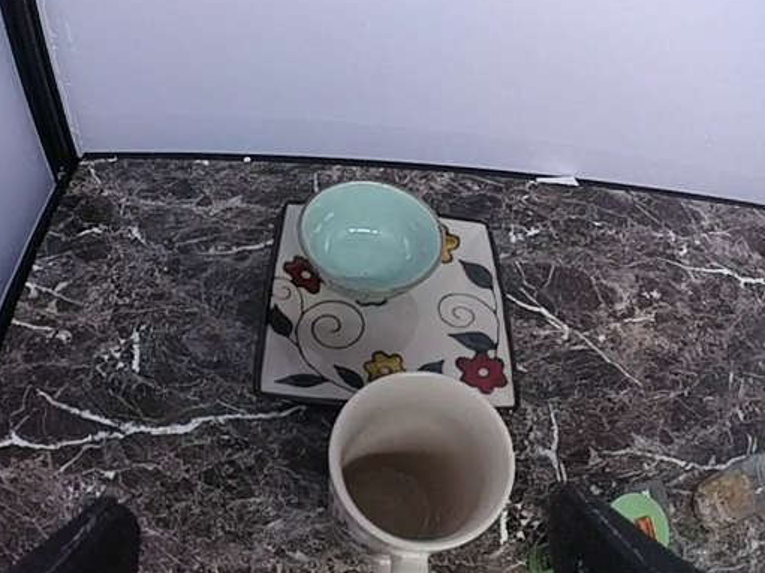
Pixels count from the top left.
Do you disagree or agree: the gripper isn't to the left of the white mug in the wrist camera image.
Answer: Disagree
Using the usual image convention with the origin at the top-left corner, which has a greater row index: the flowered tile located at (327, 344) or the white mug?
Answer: The white mug
